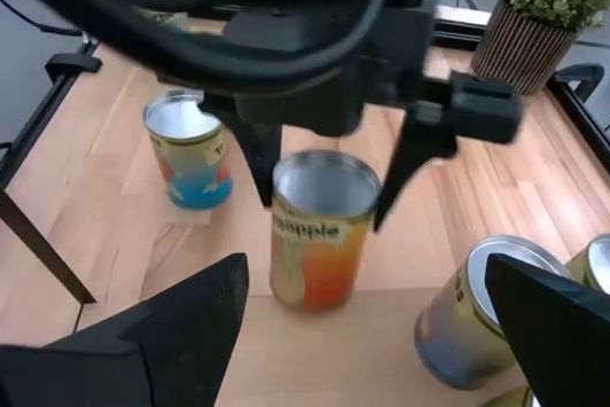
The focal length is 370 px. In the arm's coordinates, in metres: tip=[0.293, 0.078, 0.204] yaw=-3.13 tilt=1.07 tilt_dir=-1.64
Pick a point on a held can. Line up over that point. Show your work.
Held can: at (322, 228)
Spot straight below the gripper: below the image
Error right in the image ≈ -0.007 m
Error up in the image ≈ 0.074 m
Image right, in the arm's axes = (cos(yaw), sin(yaw)) = (cos(-3.13), sin(-3.13)) = (-1.000, -0.012)
Image up, in the arm's axes = (-sin(yaw), cos(yaw)) = (0.012, -1.000)
Move = error right · image right + error up · image up = -0.007 · (-1.000, -0.012) + 0.074 · (0.012, -1.000) = (0.008, -0.074) m
Target = tip + move = (0.293, 0.078) + (0.008, -0.074) = (0.301, 0.004) m
Distance to move = √(0.008² + (-0.074)²) = 0.074 m
Lined up to begin with (within 0.02 m)? 0.074 ≥ 0.02, so no
